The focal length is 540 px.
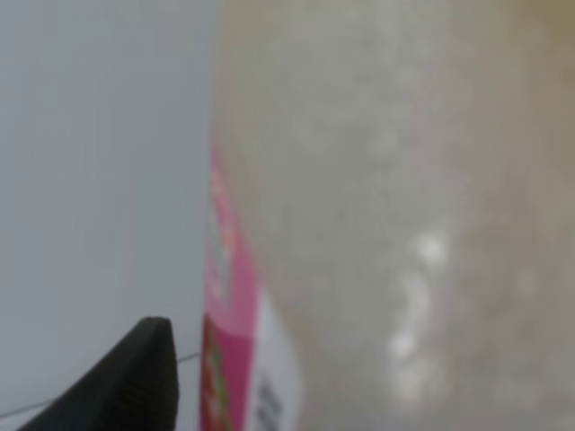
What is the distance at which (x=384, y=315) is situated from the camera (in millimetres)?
147

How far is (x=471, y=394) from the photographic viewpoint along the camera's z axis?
0.132 meters
